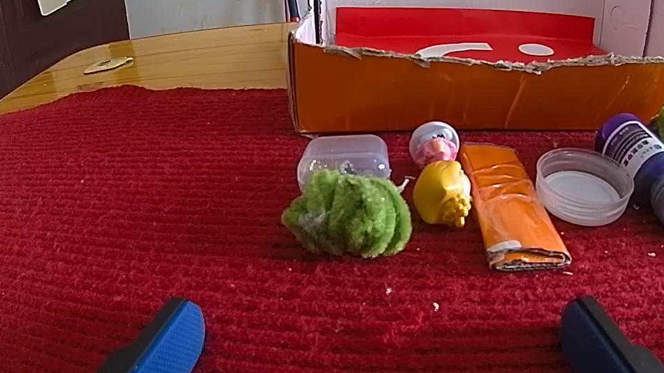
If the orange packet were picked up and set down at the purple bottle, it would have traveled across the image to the right.
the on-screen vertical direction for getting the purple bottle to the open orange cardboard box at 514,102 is up
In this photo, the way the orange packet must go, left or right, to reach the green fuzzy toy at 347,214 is left.
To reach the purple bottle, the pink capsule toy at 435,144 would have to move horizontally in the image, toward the right.
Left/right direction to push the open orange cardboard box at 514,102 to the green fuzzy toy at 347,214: left.
